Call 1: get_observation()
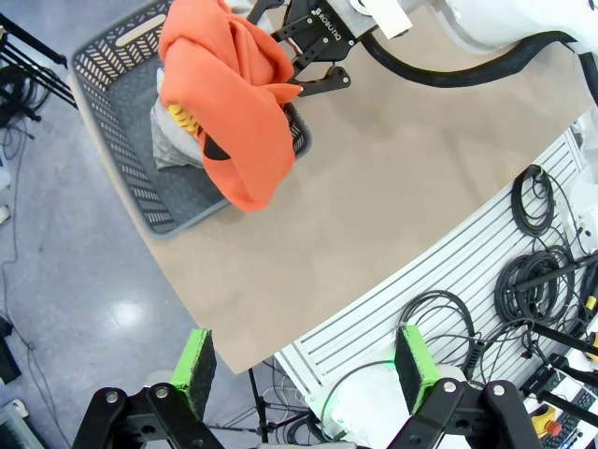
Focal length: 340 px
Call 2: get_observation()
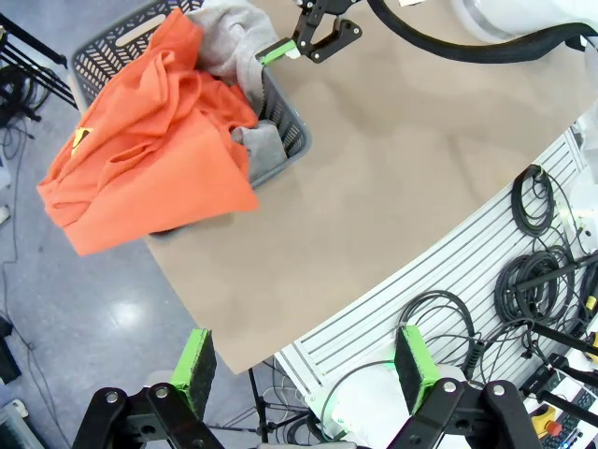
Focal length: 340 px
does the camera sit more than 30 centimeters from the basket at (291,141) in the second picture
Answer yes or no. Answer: Yes
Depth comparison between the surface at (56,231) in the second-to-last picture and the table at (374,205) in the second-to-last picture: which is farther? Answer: The surface at (56,231) in the second-to-last picture.
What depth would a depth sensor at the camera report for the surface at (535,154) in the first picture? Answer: Maybe 57.7 centimeters.
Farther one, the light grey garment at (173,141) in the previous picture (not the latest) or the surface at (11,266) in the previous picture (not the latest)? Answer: It would be the surface at (11,266) in the previous picture (not the latest).
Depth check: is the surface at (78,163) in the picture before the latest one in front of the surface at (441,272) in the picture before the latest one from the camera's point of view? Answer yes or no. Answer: No
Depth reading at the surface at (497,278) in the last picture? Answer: Around 72.0 centimeters.
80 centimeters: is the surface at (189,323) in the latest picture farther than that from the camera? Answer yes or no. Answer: Yes
